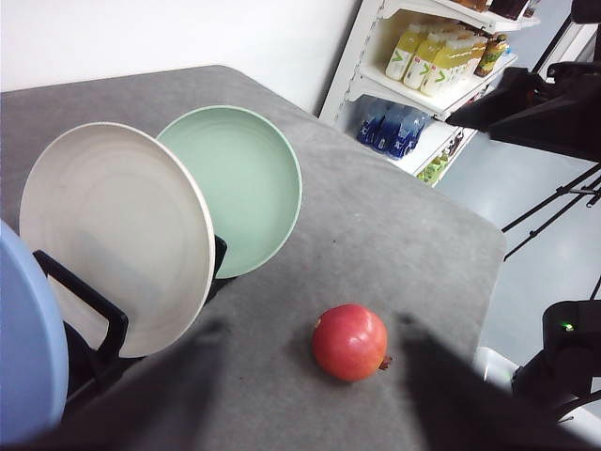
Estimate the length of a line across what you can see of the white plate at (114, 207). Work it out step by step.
Physical size ≈ 20.0 cm
Endpoints: (52, 142), (197, 315)
Size in pixels = √((197 − 52)² + (315 − 142)²) = 226 px
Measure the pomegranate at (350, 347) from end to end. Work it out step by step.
Physical size ≈ 7.8 cm
Endpoints: (344, 304), (355, 380)
Size in pixels = √((355 − 344)² + (380 − 304)²) = 77 px
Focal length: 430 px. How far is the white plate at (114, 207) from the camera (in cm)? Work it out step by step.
Depth = focal length × physical size ÷ size in pixels = 430 × 20.0 ÷ 226 = 38.1 cm
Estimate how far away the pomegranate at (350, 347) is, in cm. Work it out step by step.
Depth = focal length × physical size ÷ size in pixels = 430 × 7.8 ÷ 77 = 43.6 cm
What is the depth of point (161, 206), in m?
0.378
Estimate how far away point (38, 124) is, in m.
0.622
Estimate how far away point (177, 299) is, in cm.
37.5
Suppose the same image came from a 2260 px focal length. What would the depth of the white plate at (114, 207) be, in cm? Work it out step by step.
Depth = focal length × physical size ÷ size in pixels = 2260 × 20.0 ÷ 226 = 200.0 cm
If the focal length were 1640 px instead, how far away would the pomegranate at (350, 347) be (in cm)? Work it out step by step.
Depth = focal length × physical size ÷ size in pixels = 1640 × 7.8 ÷ 77 = 166.1 cm
